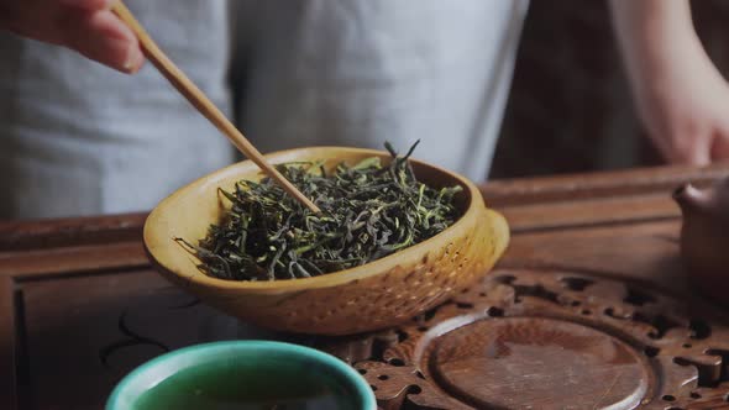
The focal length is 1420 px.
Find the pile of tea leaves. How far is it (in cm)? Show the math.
Position in the image: (331, 232)
Edge pixels: (190, 250), (460, 188)
Span in the image = sqrt((460 - 190)^2 + (250 - 188)^2) = 277 px
Actual span ≈ 11.0 cm
Distance from the camera = focal length * actual span / span in the image = 1420 * 11.0 / 277 = 56.4 cm
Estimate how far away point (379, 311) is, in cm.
54.2
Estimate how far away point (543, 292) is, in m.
0.616
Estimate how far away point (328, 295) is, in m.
0.517
